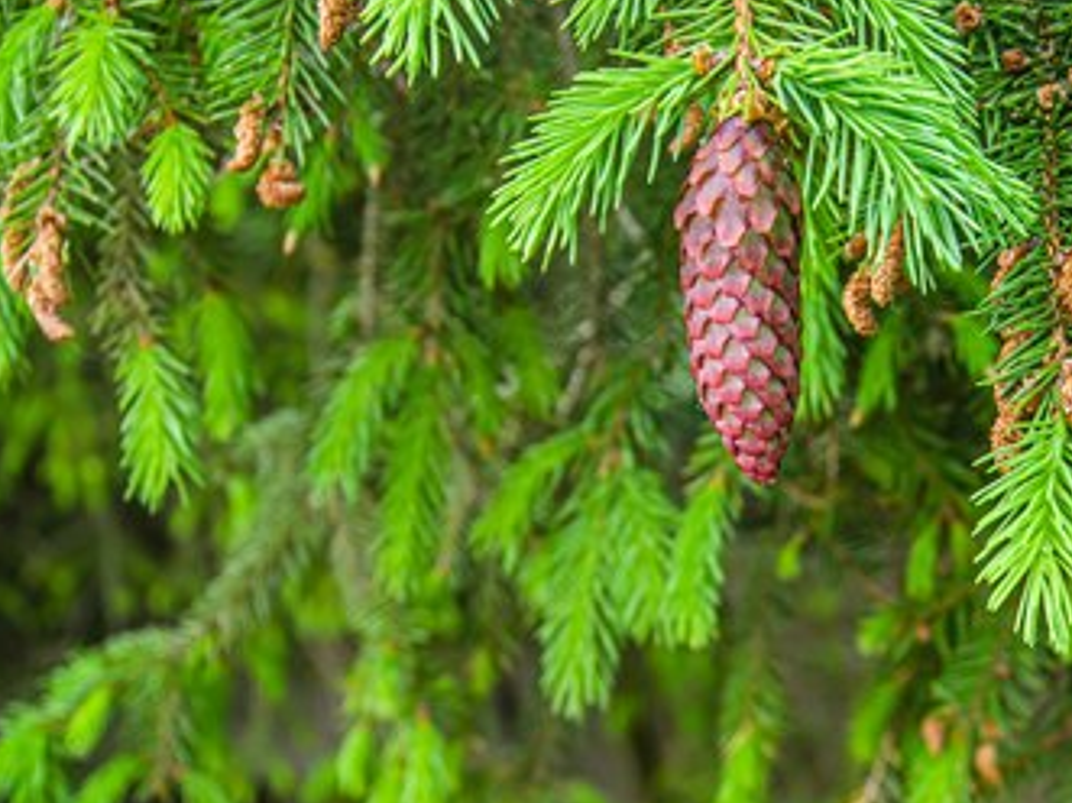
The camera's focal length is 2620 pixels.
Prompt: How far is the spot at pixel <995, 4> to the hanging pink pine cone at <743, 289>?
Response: 12.9 centimetres.

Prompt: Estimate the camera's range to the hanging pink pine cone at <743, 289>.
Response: 53.3 centimetres.

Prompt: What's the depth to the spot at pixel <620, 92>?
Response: 55.8 centimetres.

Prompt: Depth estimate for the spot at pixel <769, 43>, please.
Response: 54.8 centimetres.

